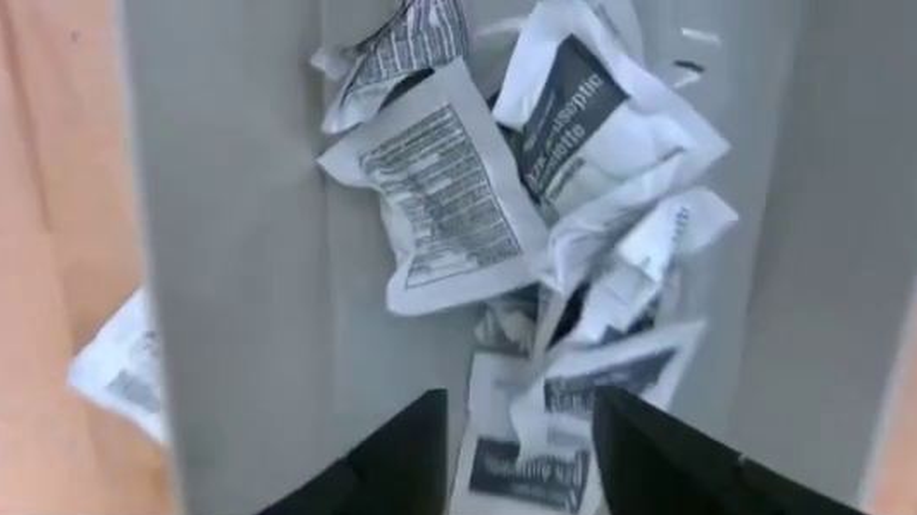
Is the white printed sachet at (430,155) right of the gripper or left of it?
Left, I think.

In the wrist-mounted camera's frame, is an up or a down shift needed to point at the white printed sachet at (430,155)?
Up in the wrist-cam view.

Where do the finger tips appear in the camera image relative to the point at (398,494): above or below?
In the camera image, the finger tips are above the point at (398,494).

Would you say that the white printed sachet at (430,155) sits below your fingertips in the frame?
No.

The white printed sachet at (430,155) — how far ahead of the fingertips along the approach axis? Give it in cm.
Still 5.3 centimeters.

